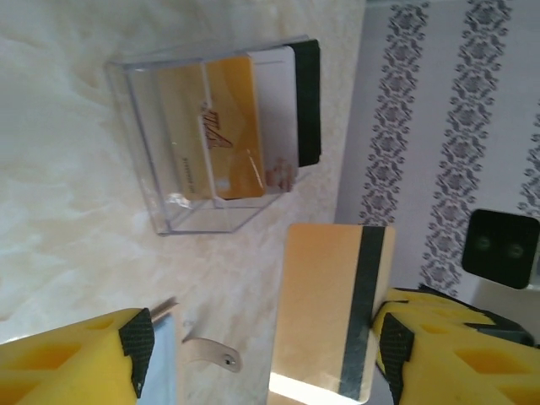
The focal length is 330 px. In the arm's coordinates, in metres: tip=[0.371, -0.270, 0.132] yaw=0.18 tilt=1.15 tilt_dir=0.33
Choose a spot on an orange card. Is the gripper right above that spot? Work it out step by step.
Orange card: pixel (325, 312)
Going straight down, the gripper lands at: (19, 249)
Offset right in the image ~ 0.042 m
Offset up in the image ~ -0.021 m
Image right, in the arm's axes = (cos(yaw), sin(yaw)) = (cos(0.18), sin(0.18)) = (0.984, 0.179)
Image up, in the arm's axes = (-sin(yaw), cos(yaw)) = (-0.179, 0.984)
Move = offset right * image right + offset up * image up = 0.042 * (0.984, 0.179) + (-0.021) * (-0.179, 0.984) = (0.045, -0.013) m
Goal = tip + move = (0.371, -0.270) + (0.045, -0.013) = (0.416, -0.283) m
Length of the move = sqrt(0.045**2 + (-0.013)**2) = 0.047 m
Lined up (within 0.02 m)? 0.047 >= 0.02, so no
